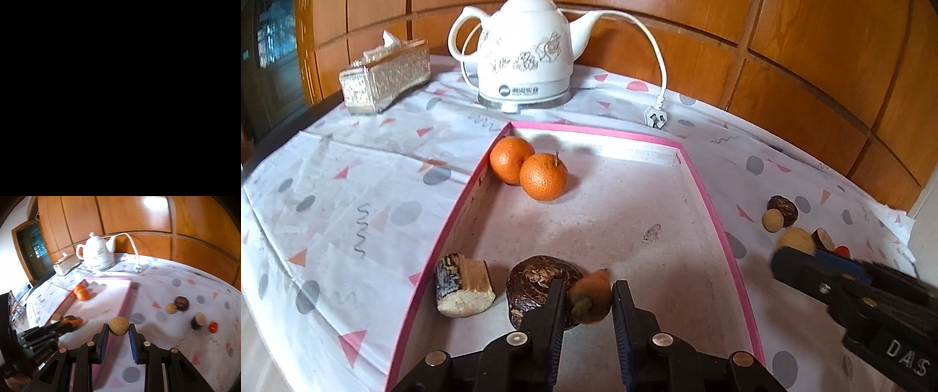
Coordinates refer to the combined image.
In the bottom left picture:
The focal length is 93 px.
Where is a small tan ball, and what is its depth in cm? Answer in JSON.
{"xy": [171, 308], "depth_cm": 18.7}
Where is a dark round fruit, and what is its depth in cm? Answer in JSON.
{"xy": [182, 301], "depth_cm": 19.0}
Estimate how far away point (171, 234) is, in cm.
27.1
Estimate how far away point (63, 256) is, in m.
0.843
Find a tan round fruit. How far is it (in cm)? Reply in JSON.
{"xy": [119, 326], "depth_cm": 10.8}
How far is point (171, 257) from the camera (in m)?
0.347
